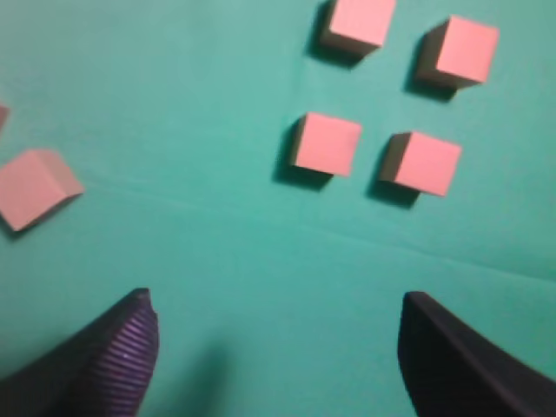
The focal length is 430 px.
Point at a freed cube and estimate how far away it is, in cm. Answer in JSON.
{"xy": [458, 51], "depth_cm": 23.9}
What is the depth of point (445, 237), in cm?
27.5
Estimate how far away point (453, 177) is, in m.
0.271
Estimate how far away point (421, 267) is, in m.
0.275
